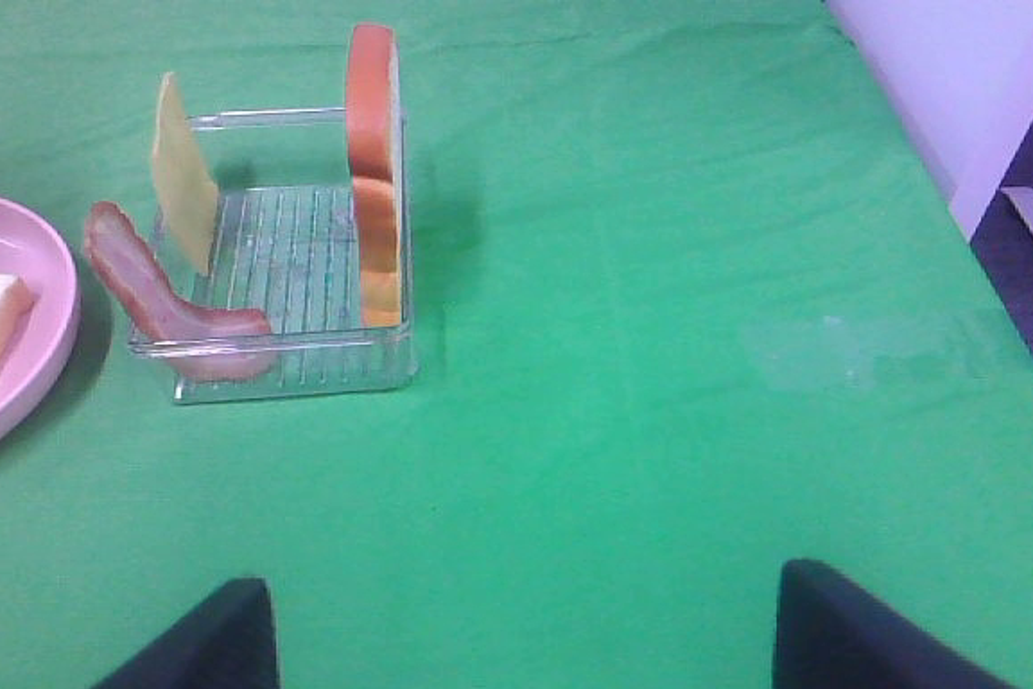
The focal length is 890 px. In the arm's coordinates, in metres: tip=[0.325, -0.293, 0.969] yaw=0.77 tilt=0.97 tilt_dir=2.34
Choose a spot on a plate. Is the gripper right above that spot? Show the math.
Plate: pixel (40, 331)
Where the gripper would land: below the picture
Offset right in the picture ≈ -0.243 m
Offset up in the picture ≈ 0.261 m
Picture right, in the arm's axes = (cos(yaw), sin(yaw)) = (cos(0.77), sin(0.77)) = (0.718, 0.696)
Picture up, in the arm's axes = (-sin(yaw), cos(yaw)) = (-0.696, 0.718)
Move = offset right * picture right + offset up * picture up = -0.243 * (0.718, 0.696) + 0.261 * (-0.696, 0.718) = (-0.356, 0.018) m
Goal = tip + move = (0.325, -0.293) + (-0.356, 0.018) = (-0.031, -0.275) m
Distance to move = sqrt((-0.356)^2 + 0.018^2) = 0.356 m
Lined up (within 0.02 m)? 0.356 >= 0.02, so no
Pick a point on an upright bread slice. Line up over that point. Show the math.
Upright bread slice: pixel (373, 180)
Where the gripper would land: below the picture
Offset right in the picture ≈ -0.060 m
Offset up in the picture ≈ 0.277 m
Picture right, in the arm's axes = (cos(yaw), sin(yaw)) = (cos(0.77), sin(0.77)) = (0.718, 0.696)
Picture up, in the arm's axes = (-sin(yaw), cos(yaw)) = (-0.696, 0.718)
Move = offset right * picture right + offset up * picture up = -0.060 * (0.718, 0.696) + 0.277 * (-0.696, 0.718) = (-0.236, 0.157) m
Goal = tip + move = (0.325, -0.293) + (-0.236, 0.157) = (0.089, -0.136) m
Distance to move = sqrt((-0.236)^2 + 0.157^2) = 0.283 m
Lined up before moving (within 0.02 m)? 0.283 >= 0.02, so no
